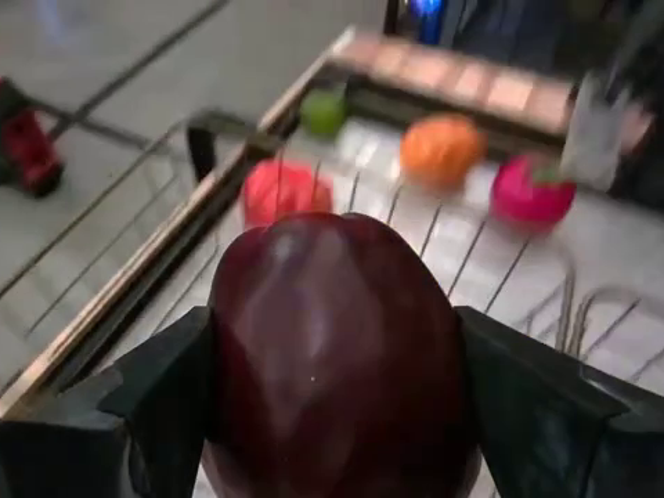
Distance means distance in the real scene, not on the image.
1. Estimate the distance that separates the spot at 116,67 and the spot at 28,158. Tell me briefly.
The distance is about 0.87 metres.
2. Find the real distance, not the image one, between the spot at 652,184 and the spot at 58,22. Tell me briefly.
Close to 2.82 metres.
3. Work out how far the spot at 260,69 is from the spot at 581,38. Tell me briefly.
Estimated: 1.40 metres.
4. Distance of the spot at 58,22 from the lens? Tell me briefly.
That's 2.30 metres.
5. Is the spot at 652,184 less than 0.2 metres out from the lens?
nope
6. What's the camera depth reading for the spot at 116,67? Tell me briefly.
The spot at 116,67 sits about 2.06 metres away.
7. Given 0.2 metres, is the spot at 363,331 nearer the camera than that?
yep
8. distance camera the spot at 260,69
Tell me briefly.
About 2.10 metres from the camera.
